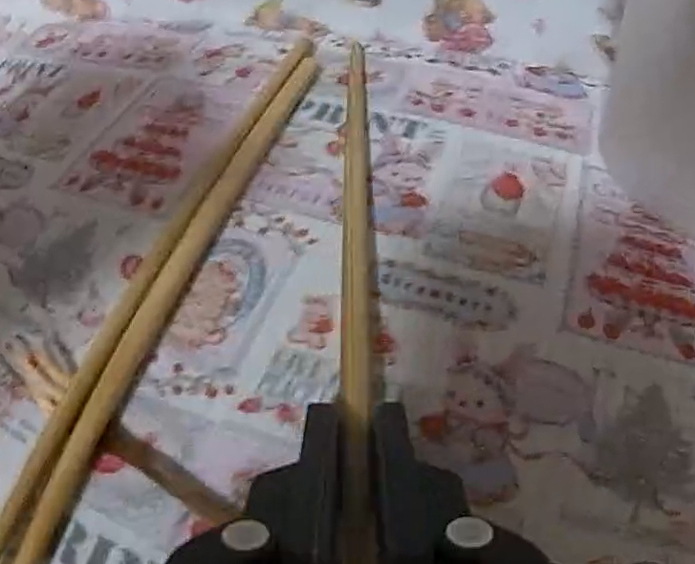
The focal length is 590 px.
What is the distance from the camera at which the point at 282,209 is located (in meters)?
0.178

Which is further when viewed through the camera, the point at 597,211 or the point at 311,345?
the point at 597,211

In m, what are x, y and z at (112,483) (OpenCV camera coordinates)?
(-0.055, 0.047, 0.124)

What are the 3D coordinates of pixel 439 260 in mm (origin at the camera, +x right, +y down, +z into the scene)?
(26, -6, 163)

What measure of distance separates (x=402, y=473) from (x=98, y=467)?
0.250ft

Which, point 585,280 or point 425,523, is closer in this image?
point 425,523

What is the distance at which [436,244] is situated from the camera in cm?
16.7

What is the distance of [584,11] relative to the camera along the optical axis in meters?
0.202

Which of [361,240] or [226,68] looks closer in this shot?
[361,240]

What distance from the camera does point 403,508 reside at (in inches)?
3.44

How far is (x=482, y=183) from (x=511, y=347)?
0.202 ft

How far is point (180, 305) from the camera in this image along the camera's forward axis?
0.513 feet

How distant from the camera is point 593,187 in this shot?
18.0cm

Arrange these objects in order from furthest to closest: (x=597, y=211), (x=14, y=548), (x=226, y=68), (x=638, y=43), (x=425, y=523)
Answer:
(x=226, y=68) > (x=597, y=211) > (x=638, y=43) > (x=14, y=548) > (x=425, y=523)

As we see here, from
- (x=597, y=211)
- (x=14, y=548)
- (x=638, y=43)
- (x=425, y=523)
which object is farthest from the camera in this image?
(x=597, y=211)

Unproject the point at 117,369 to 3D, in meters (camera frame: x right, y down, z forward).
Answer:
(-0.059, 0.022, 0.140)

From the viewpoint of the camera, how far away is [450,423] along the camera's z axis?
132mm

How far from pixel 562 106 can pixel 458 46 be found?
0.180ft

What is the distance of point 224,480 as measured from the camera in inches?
4.93

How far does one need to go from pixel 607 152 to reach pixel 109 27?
0.244 meters

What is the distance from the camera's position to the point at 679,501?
116 mm

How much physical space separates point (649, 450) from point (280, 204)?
127 millimetres

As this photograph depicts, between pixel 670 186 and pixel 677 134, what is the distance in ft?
0.063
